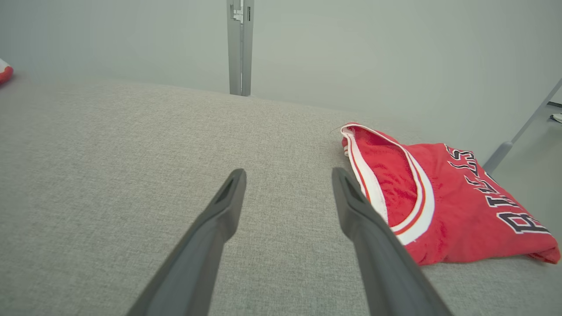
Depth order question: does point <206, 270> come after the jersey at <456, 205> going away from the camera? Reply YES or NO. NO
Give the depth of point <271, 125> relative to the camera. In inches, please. about 13.3 inches
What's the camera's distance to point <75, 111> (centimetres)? about 30.1 centimetres
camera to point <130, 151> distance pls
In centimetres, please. about 24.7 centimetres
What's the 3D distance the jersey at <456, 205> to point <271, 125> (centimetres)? about 24.7 centimetres
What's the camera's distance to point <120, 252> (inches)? about 6.5 inches
